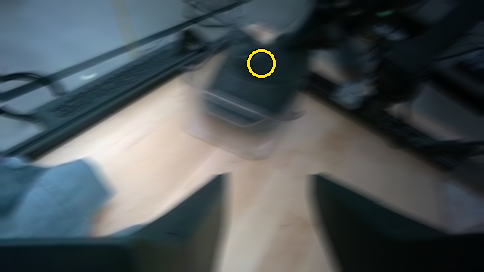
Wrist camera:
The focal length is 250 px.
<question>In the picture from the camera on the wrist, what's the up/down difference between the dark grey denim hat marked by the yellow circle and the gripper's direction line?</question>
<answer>Up by 3.5 cm</answer>
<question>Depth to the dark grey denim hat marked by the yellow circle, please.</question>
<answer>Roughly 38.2 cm</answer>
